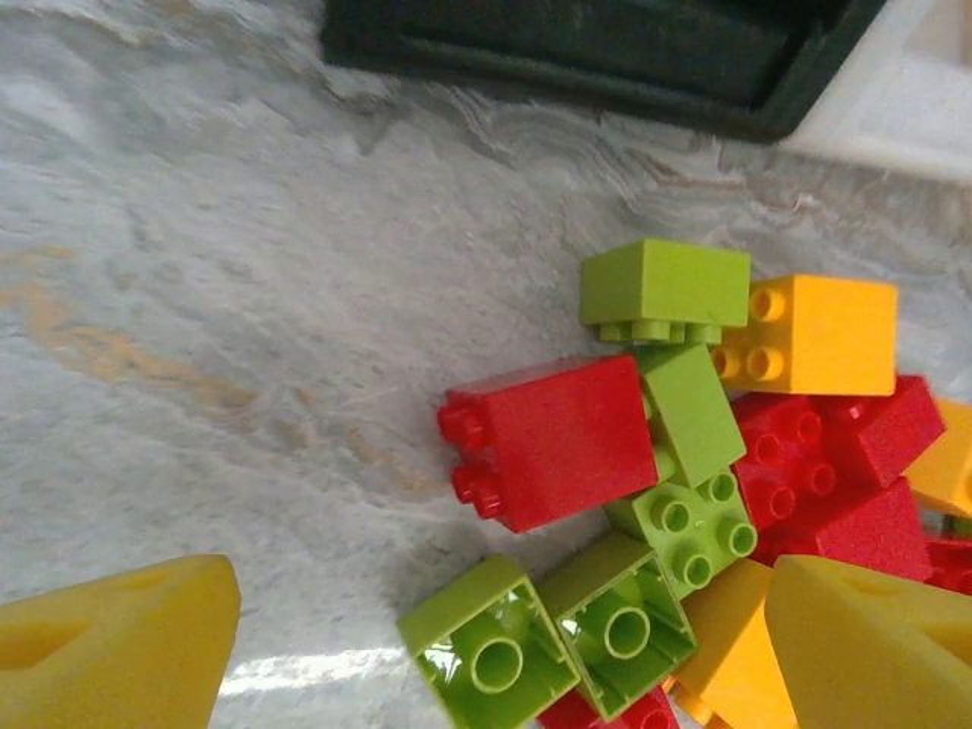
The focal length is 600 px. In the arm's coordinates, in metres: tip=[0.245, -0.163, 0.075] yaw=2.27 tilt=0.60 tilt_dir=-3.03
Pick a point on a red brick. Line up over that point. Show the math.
Red brick: pixel (550, 441)
Spot straight below the gripper: (413, 511)
Gap right in the image ≈ 0.024 m
Gap up in the image ≈ 0.019 m
Image right, in the arm's axes = (cos(yaw), sin(yaw)) = (cos(2.27), sin(2.27)) = (-0.644, 0.765)
Image up, in the arm's axes = (-sin(yaw), cos(yaw)) = (-0.765, -0.644)
Move = gap right × image right + gap up × image up = 0.024 × (-0.644, 0.765) + 0.019 × (-0.765, -0.644) = (-0.030, 0.006) m
Goal = tip + move = (0.245, -0.163) + (-0.030, 0.006) = (0.215, -0.157) m
Distance to move = √((-0.030)² + 0.006²) = 0.031 m
Lined up before moving (within 0.02 m)? 0.031 ≥ 0.02, so no
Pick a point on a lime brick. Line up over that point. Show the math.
Lime brick: pixel (691, 410)
Spot straight below the gripper: (413, 511)
Gap right in the image ≈ 0.062 m
Gap up in the image ≈ 0.025 m
Image right, in the arm's axes = (cos(yaw), sin(yaw)) = (cos(2.27), sin(2.27)) = (-0.644, 0.765)
Image up, in the arm's axes = (-sin(yaw), cos(yaw)) = (-0.765, -0.644)
Move = gap right × image right + gap up × image up = 0.062 × (-0.644, 0.765) + 0.025 × (-0.765, -0.644) = (-0.059, 0.031) m
Goal = tip + move = (0.245, -0.163) + (-0.059, 0.031) = (0.186, -0.132) m
Distance to move = √((-0.059)² + 0.031²) = 0.067 m
Lined up before moving (within 0.02 m)? 0.067 ≥ 0.02, so no
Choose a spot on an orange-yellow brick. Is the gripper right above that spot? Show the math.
Orange-yellow brick: pixel (811, 333)
Spot straight below the gripper: (413, 511)
Gap right in the image ≈ 0.100 m
Gap up in the image ≈ 0.046 m
Image right, in the arm's axes = (cos(yaw), sin(yaw)) = (cos(2.27), sin(2.27)) = (-0.644, 0.765)
Image up, in the arm's axes = (-sin(yaw), cos(yaw)) = (-0.765, -0.644)
Move = gap right × image right + gap up × image up = 0.100 × (-0.644, 0.765) + 0.046 × (-0.765, -0.644) = (-0.100, 0.047) m
Goal = tip + move = (0.245, -0.163) + (-0.100, 0.047) = (0.145, -0.116) m
Distance to move = √((-0.100)² + 0.047²) = 0.110 m
Lined up (within 0.02 m)? 0.110 ≥ 0.02, so no
